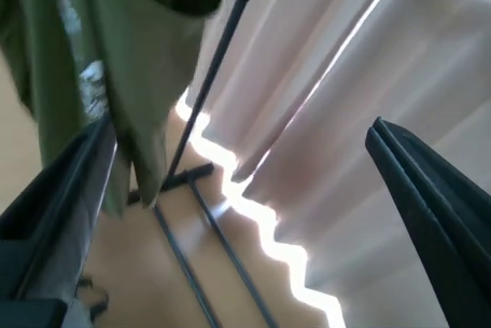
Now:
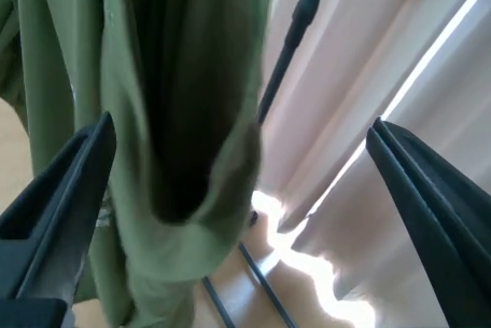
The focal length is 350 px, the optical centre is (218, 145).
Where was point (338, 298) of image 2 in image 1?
[277, 240]
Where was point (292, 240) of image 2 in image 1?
[243, 188]
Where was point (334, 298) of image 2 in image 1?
[273, 240]
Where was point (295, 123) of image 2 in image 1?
[249, 80]
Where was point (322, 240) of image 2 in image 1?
[268, 189]
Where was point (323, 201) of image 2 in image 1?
[269, 153]
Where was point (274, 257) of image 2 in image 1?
[226, 204]
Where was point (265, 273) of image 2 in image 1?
[216, 216]
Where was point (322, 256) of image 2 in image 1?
[268, 204]
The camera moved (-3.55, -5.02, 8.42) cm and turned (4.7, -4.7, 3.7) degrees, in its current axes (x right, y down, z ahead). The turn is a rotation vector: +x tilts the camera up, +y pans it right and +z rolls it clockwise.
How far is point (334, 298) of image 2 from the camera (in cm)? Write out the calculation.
In image 1: (273, 240)
Lens distortion: small
With the camera's turn undone = (273, 240) rotated by (-4.7, 4.7, -3.7) degrees = (312, 269)
Shift in y = 269 - 298 = -29 px
Pixels from centre = 269 - 145 = 124 px
Depth = (focal length * move down - pixels from centre * move ahead) / shift = (350 * (-5.02) - 124 * 8.42) / (-29) = (-1757 - 1044.08) / (-29) = -2801.08 / (-29) = 96.6 cm
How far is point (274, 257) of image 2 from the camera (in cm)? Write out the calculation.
In image 1: (226, 204)
Lens distortion: small
With the camera's turn undone = (226, 204) rotated by (-4.7, 4.7, -3.7) degrees = (260, 233)
Shift in y = 233 - 257 = -24 px
Pixels from centre = 233 - 145 = 88 px
Depth = (focal length * move down - pixels from centre * move ahead) / shift = (350 * (-5.02) - 88 * 8.42) / (-24) = (-1757 - 740.96) / (-24) = -2497.96 / (-24) = 104.1 cm
